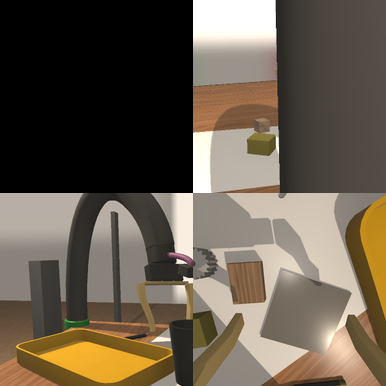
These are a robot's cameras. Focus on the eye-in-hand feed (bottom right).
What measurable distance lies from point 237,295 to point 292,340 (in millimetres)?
94

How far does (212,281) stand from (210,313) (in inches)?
1.65

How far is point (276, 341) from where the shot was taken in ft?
0.636

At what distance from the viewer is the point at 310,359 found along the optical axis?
0.206m

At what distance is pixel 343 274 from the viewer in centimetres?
18.2

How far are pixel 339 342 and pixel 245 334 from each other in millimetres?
133

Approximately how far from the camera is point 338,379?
214mm

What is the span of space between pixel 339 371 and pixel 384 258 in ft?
0.560

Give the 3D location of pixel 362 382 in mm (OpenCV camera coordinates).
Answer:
(111, 142, 216)

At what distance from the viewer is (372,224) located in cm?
16.7

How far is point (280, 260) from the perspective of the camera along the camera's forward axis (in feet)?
0.578

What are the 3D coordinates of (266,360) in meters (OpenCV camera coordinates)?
(-0.033, 0.102, 0.204)

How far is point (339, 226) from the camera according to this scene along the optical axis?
17.0 centimetres

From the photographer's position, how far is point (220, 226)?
0.167 metres

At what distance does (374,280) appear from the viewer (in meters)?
0.148

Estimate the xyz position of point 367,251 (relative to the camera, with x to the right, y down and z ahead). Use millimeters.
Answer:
(78, -38, 142)

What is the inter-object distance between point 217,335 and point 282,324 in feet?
0.299
